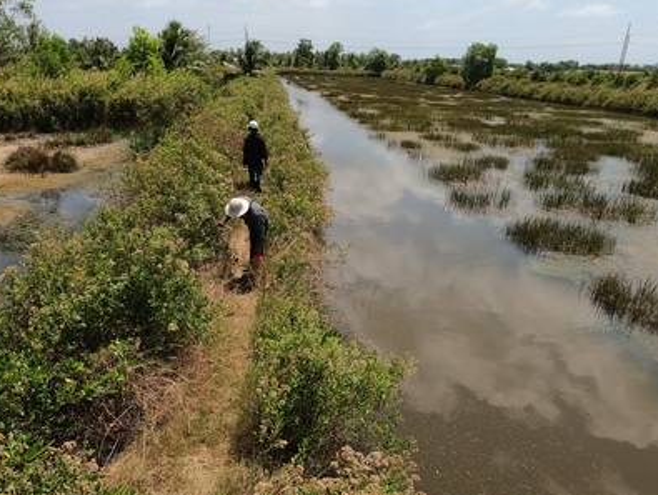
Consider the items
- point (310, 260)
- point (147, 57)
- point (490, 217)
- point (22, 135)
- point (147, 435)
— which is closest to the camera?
point (147, 435)

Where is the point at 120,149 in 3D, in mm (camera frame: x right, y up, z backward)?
(-8869, 4094, -21453)

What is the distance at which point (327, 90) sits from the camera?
56728 millimetres

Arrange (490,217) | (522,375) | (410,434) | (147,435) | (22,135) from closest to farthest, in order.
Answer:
1. (147,435)
2. (410,434)
3. (522,375)
4. (490,217)
5. (22,135)

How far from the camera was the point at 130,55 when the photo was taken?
132 ft

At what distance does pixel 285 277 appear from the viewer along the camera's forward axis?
8423 mm

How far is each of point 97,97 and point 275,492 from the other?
25144 mm

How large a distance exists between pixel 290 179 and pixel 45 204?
6933 mm

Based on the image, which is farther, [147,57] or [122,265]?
[147,57]

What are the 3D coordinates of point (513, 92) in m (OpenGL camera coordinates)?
(19.06, 15.94, -56.92)

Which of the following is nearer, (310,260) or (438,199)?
(310,260)

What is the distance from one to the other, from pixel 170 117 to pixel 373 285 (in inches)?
747

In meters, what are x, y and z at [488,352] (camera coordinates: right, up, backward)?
(2.37, -1.61, -7.81)

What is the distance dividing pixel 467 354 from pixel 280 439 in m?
3.81

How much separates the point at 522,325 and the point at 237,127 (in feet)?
41.6

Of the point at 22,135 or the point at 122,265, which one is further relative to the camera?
the point at 22,135

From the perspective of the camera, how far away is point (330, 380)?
5024 millimetres

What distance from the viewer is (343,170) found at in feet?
63.3

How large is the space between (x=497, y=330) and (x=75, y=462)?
681 cm

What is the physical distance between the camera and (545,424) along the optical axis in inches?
247

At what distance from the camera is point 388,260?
11181 mm

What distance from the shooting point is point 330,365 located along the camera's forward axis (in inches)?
198

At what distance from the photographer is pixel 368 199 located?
51.7ft
